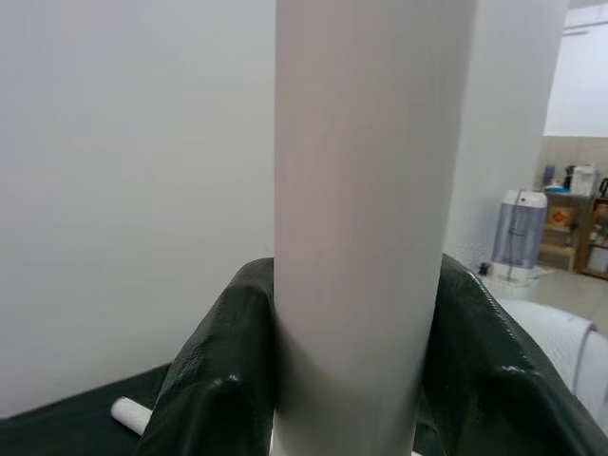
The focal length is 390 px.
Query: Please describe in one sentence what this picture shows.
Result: A large white cylindrical object stands between two black gripper fingers, with a pale wall behind it and a room with shelving in the background on the right.
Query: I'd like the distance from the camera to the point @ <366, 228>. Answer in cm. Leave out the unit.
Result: 5.9
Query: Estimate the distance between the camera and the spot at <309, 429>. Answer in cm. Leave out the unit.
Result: 7.1
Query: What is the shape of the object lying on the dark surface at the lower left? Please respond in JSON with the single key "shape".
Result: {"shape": "cylindrical"}
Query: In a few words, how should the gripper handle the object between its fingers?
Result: Grip its sides firmly and evenly.
